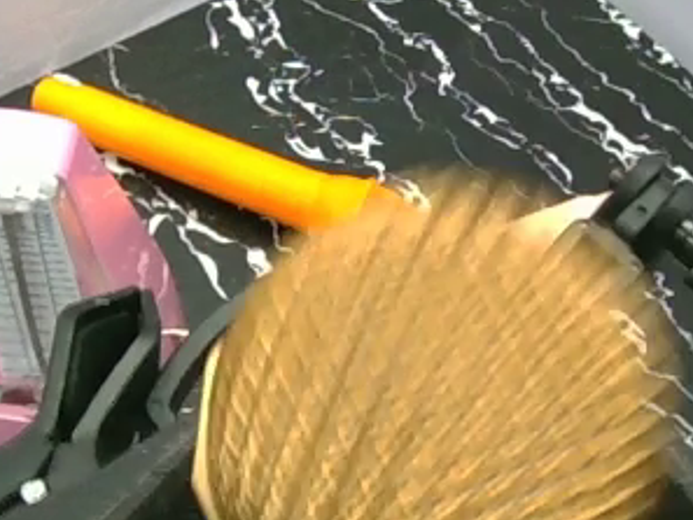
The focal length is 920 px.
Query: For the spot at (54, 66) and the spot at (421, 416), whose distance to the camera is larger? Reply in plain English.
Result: The spot at (54, 66), it's more distant.
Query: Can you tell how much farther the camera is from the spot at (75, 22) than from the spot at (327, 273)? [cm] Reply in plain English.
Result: About 46.6cm.
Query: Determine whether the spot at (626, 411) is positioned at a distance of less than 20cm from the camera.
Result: Yep.
